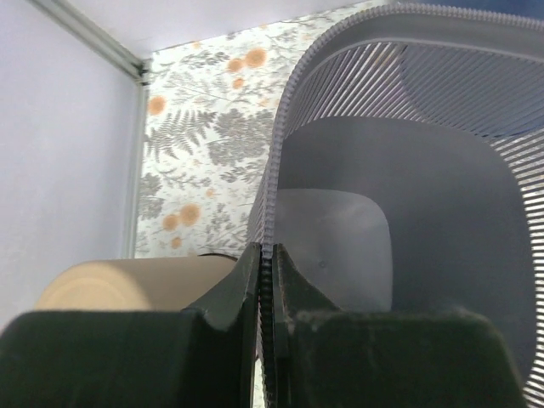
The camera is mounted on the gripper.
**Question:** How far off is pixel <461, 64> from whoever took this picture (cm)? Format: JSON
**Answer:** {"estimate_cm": 19.1}

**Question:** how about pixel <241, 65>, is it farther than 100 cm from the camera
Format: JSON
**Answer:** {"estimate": false}

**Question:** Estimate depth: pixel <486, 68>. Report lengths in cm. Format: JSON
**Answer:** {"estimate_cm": 19.3}

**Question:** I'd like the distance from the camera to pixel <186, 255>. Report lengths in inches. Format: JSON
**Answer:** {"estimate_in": 22.2}

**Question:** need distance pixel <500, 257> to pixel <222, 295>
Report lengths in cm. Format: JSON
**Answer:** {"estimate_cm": 25.7}

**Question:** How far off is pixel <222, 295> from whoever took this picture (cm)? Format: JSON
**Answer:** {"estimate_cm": 8.8}

